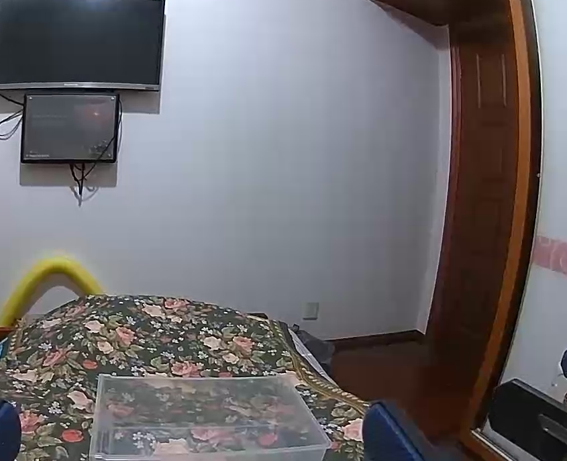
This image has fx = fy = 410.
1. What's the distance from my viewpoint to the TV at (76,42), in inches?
Around 54.7 in.
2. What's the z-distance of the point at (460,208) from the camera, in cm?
I'd estimate 227.5 cm.
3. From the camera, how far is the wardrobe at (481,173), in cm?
It's roughly 213.3 cm from the lens.
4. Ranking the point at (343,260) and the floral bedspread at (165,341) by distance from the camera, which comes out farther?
Looks like the point at (343,260).
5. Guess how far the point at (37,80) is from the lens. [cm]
Close to 134.1 cm.
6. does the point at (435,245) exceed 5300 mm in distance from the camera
no
